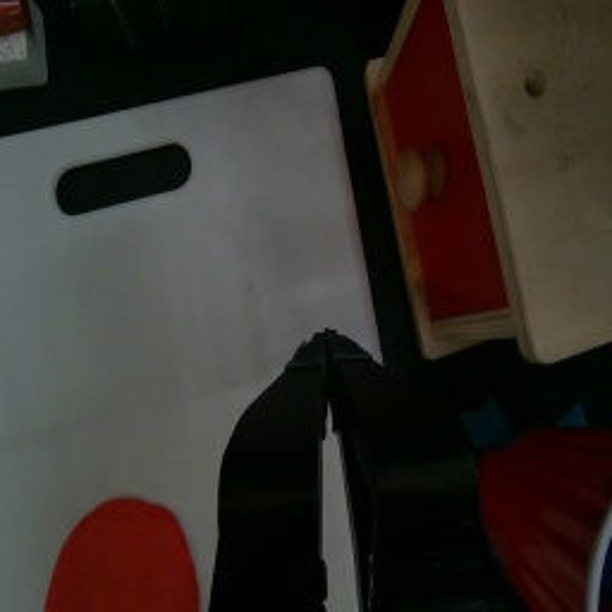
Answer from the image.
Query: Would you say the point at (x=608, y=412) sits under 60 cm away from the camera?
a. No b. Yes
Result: b
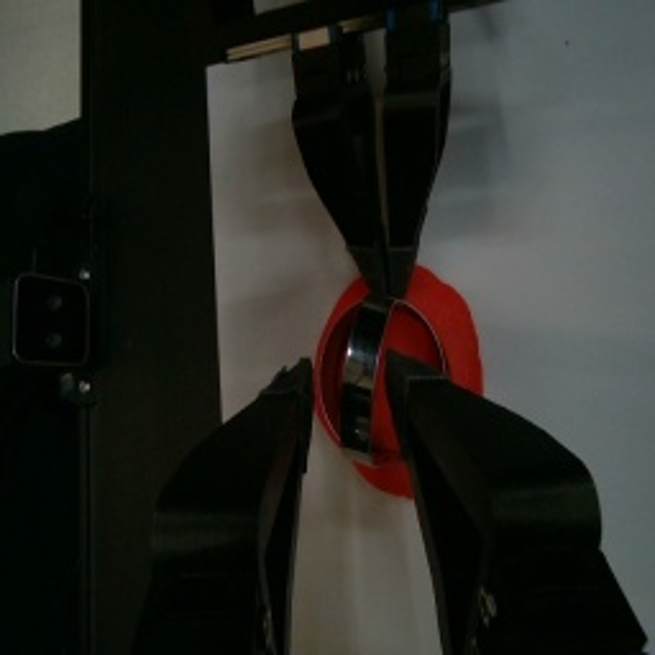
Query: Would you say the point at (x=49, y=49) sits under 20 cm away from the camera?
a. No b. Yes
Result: a
